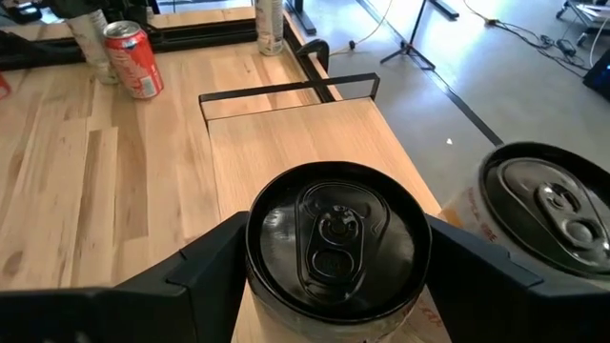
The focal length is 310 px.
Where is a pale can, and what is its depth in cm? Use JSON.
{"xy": [270, 18], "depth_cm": 63.2}
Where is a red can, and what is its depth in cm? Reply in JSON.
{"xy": [128, 46], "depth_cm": 49.1}
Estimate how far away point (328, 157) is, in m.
0.32
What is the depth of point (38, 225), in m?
0.41
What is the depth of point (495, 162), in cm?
11.8
